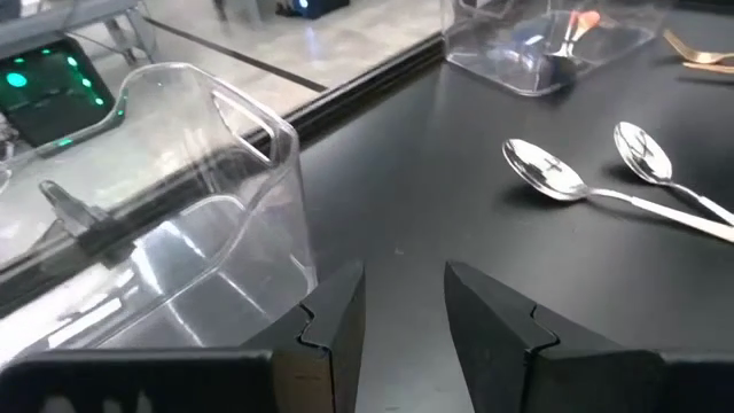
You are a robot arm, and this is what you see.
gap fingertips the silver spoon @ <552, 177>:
19.8 centimetres
